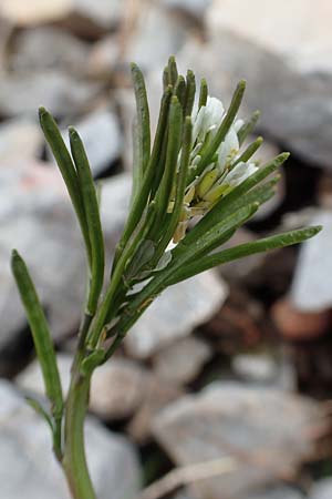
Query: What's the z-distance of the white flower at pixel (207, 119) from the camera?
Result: 4.0 inches
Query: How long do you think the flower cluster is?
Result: 0.5 inches
